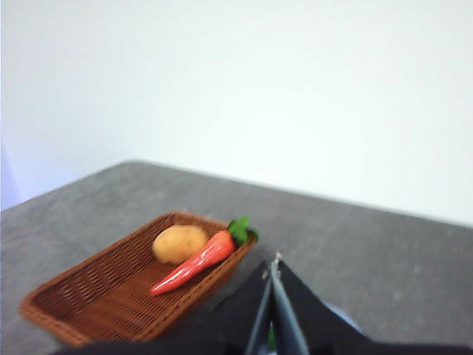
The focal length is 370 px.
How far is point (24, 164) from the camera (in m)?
1.36
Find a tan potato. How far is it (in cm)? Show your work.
Location: (177, 242)
Opposite edges: (156, 258), (199, 227)
Size in pixels = √((199 − 156)² + (258 − 227)²) = 53 px
Actual size ≈ 8.4 cm
Distance from the camera = focal length × actual size / size in pixels = 370 × 8.4 / 53 = 58.6 cm
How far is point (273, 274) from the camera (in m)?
0.12
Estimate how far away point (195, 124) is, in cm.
97.5
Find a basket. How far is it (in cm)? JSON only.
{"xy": [96, 302], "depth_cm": 54.8}
